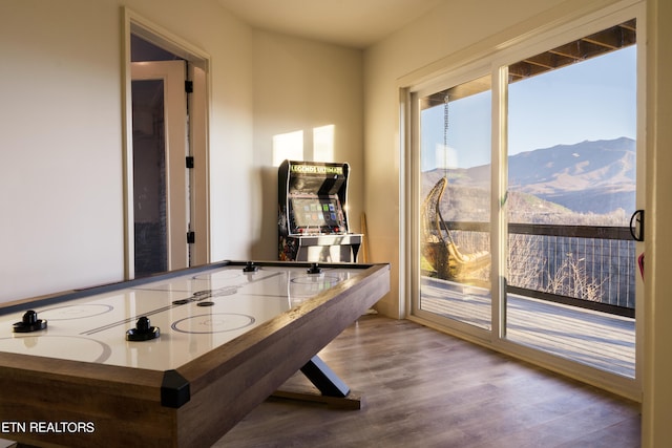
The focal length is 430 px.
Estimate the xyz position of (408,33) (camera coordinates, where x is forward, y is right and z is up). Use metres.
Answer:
(4.29, 0.73, 1.90)

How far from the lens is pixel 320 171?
14.5ft

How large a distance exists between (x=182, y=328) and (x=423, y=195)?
3.50m

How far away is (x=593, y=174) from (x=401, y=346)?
6.27ft

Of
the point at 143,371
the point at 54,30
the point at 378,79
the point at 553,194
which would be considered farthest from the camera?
the point at 378,79

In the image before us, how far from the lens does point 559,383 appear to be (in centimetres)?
279

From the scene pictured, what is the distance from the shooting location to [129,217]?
2.90m

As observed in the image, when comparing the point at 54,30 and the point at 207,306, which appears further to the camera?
the point at 54,30

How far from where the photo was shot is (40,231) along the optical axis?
7.57ft

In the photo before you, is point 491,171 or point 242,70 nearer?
point 491,171

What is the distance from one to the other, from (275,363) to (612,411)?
2.21m

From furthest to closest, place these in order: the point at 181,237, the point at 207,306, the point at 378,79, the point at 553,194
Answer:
the point at 378,79 → the point at 181,237 → the point at 553,194 → the point at 207,306

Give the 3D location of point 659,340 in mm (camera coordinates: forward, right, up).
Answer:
(420, 316, -114)

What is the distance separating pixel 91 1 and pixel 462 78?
2.88 m

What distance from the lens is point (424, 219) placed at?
4.39 metres

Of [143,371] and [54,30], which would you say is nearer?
[143,371]

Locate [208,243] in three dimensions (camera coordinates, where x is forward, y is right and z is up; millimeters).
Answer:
(3842, -1136, -178)

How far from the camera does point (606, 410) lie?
239 cm

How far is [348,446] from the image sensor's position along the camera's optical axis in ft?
6.70

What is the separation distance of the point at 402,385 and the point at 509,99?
7.61 feet

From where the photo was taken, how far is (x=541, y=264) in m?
3.19

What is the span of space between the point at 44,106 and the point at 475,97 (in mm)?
3187

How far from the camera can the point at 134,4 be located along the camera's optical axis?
2.95 meters
